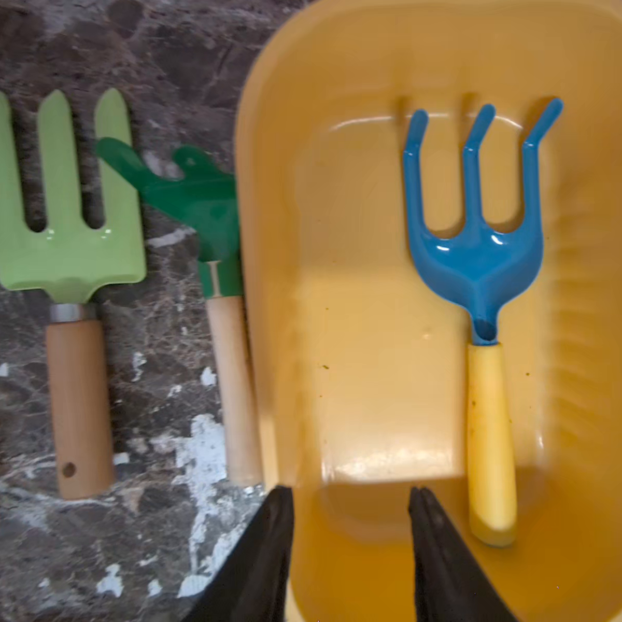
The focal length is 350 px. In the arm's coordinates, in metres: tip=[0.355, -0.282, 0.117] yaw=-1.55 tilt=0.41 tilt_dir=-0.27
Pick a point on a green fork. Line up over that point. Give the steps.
Green fork: at (61, 214)
Where the gripper would land: (332, 396)
Offset right in the image ~ -0.130 m
Offset up in the image ~ 0.088 m
Image right, in the arm's axes = (cos(yaw), sin(yaw)) = (cos(-1.55), sin(-1.55)) = (0.021, -1.000)
Image up, in the arm's axes = (-sin(yaw), cos(yaw)) = (1.000, 0.021)
Move = offset right * image right + offset up * image up = -0.130 * (0.021, -1.000) + 0.088 * (1.000, 0.021) = (0.085, 0.132) m
Goal = tip + move = (0.355, -0.282) + (0.085, 0.132) = (0.440, -0.150) m
Distance to move = sqrt(0.085**2 + 0.132**2) = 0.157 m
Lined up to begin with (within 0.02 m)? 0.157 >= 0.02, so no
